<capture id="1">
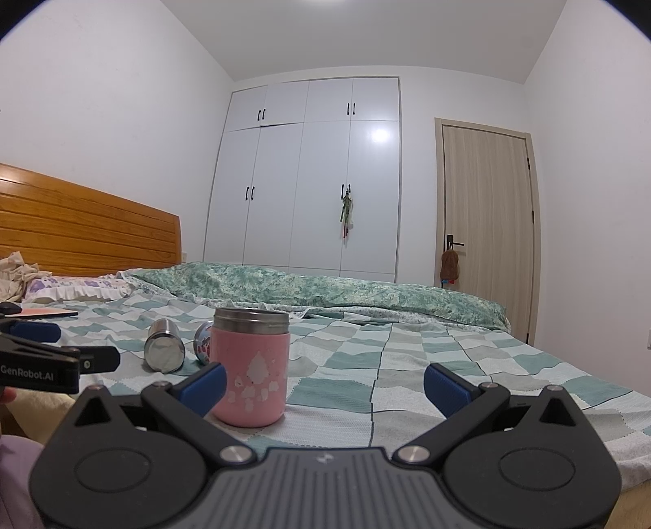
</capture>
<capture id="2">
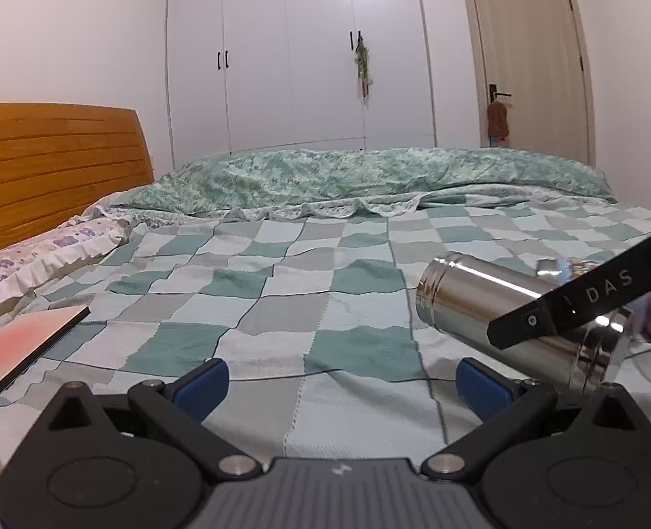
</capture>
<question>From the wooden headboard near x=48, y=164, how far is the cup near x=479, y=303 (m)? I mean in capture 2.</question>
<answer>1.51 meters</answer>
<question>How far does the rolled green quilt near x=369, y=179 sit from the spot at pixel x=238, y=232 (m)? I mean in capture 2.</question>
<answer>0.45 meters</answer>
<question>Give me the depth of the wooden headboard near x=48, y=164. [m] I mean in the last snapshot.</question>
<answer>1.05 meters</answer>
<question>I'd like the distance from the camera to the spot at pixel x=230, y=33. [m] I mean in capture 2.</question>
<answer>1.95 meters</answer>
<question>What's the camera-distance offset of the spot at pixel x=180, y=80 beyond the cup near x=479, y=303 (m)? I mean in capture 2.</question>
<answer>1.85 meters</answer>
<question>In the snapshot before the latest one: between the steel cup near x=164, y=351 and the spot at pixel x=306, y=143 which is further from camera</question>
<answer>The spot at pixel x=306, y=143</answer>
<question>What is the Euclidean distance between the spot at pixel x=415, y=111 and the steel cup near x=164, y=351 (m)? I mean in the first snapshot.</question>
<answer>2.72 meters</answer>
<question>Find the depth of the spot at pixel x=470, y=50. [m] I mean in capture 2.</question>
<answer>1.85 meters</answer>
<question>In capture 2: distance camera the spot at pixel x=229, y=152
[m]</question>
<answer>2.19 meters</answer>
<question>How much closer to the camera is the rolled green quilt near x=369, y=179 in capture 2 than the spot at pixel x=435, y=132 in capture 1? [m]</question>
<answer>1.17 meters</answer>
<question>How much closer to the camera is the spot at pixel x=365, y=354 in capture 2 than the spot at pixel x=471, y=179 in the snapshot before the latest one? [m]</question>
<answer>1.86 meters</answer>
